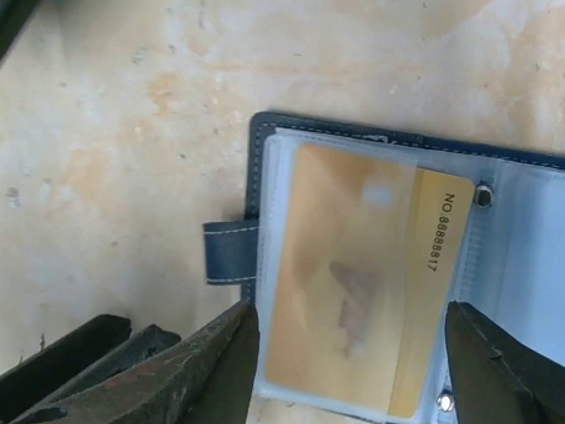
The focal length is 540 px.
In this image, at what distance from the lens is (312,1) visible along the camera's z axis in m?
0.17

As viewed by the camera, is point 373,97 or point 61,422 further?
point 373,97

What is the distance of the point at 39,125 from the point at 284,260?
0.373 ft

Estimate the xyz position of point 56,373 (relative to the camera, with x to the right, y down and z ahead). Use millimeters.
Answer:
(-81, 59, 207)

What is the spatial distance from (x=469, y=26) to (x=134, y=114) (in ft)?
0.39

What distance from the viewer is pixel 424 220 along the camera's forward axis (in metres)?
0.16

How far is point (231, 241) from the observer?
0.19 meters

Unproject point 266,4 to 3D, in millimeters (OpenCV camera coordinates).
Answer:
(-4, -65, 175)

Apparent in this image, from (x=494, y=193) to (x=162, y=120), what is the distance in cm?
11.7

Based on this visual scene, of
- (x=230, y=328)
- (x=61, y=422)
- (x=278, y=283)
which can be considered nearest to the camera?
(x=61, y=422)

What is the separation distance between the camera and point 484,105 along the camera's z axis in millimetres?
154

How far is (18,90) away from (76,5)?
4.3cm

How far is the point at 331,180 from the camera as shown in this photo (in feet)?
0.54

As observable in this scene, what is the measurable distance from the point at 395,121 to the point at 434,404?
95mm

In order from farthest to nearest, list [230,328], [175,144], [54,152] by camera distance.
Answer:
1. [54,152]
2. [175,144]
3. [230,328]

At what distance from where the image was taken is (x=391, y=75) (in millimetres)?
164

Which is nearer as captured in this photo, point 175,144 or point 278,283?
point 278,283

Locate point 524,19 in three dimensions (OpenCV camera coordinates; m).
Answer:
(0.068, -0.054, 0.145)

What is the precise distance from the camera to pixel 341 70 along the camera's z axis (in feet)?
0.56

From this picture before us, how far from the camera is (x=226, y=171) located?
0.19m

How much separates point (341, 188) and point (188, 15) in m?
0.08

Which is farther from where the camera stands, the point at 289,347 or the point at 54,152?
the point at 54,152

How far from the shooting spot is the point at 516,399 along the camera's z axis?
7.8 cm
